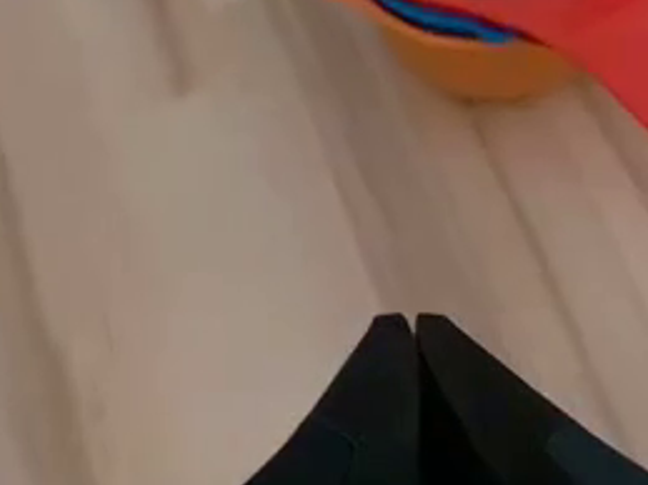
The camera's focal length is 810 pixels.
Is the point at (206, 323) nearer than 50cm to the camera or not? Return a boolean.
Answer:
true
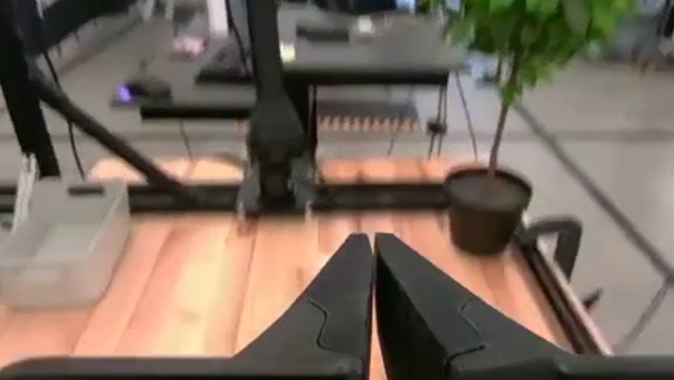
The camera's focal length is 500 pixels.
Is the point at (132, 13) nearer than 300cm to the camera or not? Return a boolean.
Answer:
false
